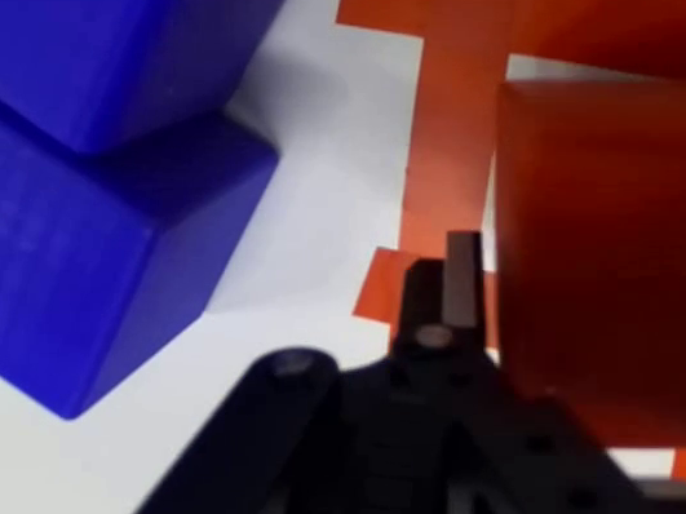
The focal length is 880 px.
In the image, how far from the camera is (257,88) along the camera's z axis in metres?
0.195

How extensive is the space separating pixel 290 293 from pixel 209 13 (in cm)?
7.6

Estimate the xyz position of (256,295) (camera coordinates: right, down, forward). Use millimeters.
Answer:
(-20, 9, 215)

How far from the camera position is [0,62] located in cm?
15.6

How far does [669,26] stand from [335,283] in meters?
0.093

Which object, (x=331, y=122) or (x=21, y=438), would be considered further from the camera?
(x=21, y=438)

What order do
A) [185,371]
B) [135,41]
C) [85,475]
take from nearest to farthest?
[135,41] → [185,371] → [85,475]

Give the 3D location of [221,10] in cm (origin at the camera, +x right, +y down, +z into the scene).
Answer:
(-2.1, -4.4, 15.9)

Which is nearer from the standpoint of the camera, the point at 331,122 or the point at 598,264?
the point at 598,264

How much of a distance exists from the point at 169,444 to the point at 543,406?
155 millimetres

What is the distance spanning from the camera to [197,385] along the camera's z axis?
0.758 ft

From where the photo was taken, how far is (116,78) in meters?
0.150

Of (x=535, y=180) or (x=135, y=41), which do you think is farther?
(x=135, y=41)

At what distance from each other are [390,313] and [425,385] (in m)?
0.090

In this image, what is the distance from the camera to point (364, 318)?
206 mm

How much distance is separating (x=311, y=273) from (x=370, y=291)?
0.014 metres

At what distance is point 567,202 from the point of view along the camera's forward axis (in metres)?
0.116

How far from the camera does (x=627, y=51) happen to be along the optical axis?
16.3 cm

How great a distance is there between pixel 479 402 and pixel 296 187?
4.02 inches

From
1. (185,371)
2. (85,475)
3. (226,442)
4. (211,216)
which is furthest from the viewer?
(85,475)

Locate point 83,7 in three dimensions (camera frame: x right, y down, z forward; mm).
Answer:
(-41, -40, 146)

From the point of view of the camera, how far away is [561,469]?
0.092m

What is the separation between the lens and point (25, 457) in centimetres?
26.2
